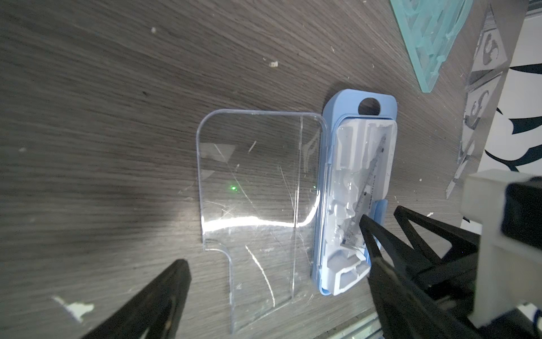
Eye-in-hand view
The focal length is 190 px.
Which object, the point at x=394, y=13 or the point at x=177, y=91, has more distance to the camera? Reply in plain English.
=> Checking the point at x=394, y=13 against the point at x=177, y=91, the farther from the camera turns out to be the point at x=394, y=13.
Which object, the point at x=264, y=99 or the point at x=93, y=55, has more distance to the camera? Reply in plain English.
=> Checking the point at x=264, y=99 against the point at x=93, y=55, the farther from the camera turns out to be the point at x=264, y=99.
Which object, the point at x=94, y=125 or the point at x=443, y=74, has more distance to the camera? Reply in plain English.
=> Checking the point at x=94, y=125 against the point at x=443, y=74, the farther from the camera turns out to be the point at x=443, y=74.
Depth reading at the point at x=373, y=223 in meters? Reply in plain English.
=> The picture puts the point at x=373, y=223 at a depth of 0.188 m.
